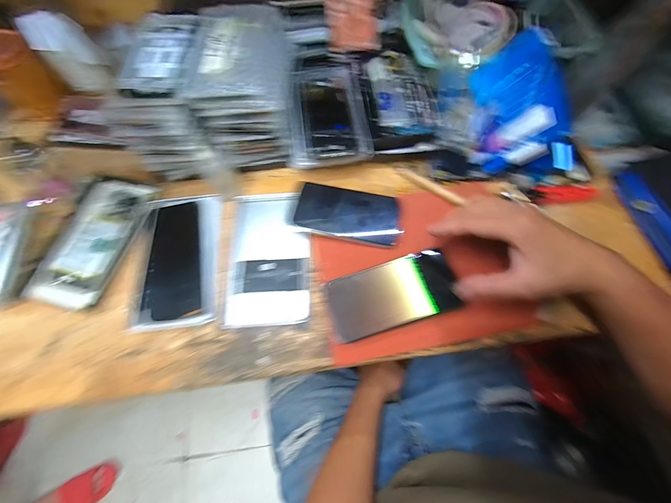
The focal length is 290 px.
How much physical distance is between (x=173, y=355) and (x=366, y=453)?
0.937 ft

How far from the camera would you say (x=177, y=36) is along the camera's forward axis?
36.6cm

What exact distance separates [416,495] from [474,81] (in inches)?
21.82

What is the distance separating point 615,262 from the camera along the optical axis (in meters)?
0.28

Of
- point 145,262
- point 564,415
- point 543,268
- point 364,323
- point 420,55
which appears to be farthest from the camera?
point 564,415

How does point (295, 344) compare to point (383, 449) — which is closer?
point (295, 344)

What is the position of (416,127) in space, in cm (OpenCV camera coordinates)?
(11.2, -17.1, 39.9)

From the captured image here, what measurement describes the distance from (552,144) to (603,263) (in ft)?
0.67

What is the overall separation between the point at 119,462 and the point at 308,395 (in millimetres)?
820

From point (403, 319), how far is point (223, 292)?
222 mm

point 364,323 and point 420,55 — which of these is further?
point 420,55

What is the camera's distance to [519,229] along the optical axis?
0.27 m

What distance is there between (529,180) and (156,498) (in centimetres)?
122.2

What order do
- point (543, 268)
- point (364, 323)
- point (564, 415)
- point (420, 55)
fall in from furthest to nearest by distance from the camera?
1. point (564, 415)
2. point (420, 55)
3. point (364, 323)
4. point (543, 268)

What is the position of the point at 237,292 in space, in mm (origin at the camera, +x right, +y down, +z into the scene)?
(-125, 52, 369)

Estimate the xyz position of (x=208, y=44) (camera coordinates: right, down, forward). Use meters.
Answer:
(-0.150, -0.245, 0.342)

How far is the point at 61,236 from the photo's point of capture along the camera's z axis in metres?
0.40

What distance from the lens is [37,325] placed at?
1.169 ft

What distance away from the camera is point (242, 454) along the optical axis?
2.991ft

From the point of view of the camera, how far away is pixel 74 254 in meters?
0.39

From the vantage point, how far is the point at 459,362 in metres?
0.51

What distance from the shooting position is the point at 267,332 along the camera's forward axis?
1.142 ft

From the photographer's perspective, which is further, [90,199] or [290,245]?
[90,199]
